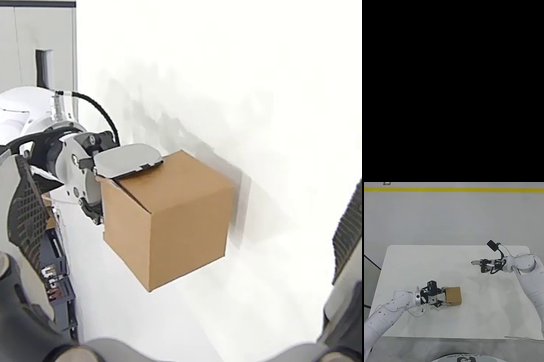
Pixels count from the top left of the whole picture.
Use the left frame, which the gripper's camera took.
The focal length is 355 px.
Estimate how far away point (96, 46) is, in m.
0.562
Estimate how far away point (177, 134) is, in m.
0.406
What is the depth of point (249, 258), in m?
0.335
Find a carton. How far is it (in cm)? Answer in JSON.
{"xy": [170, 218], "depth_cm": 27.1}
